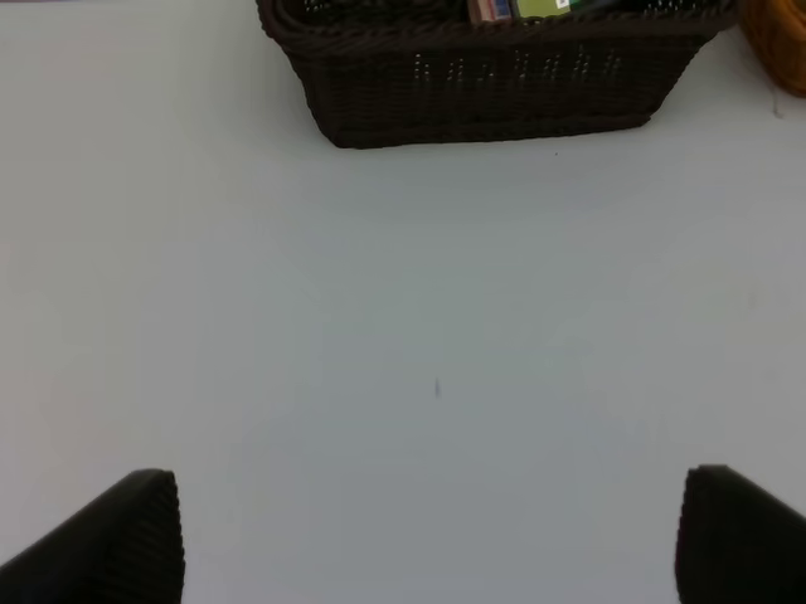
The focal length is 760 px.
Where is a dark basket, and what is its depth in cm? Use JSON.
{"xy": [491, 88], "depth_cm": 48.5}
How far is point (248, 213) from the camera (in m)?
0.492
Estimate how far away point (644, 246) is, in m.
0.471
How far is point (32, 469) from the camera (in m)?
0.391
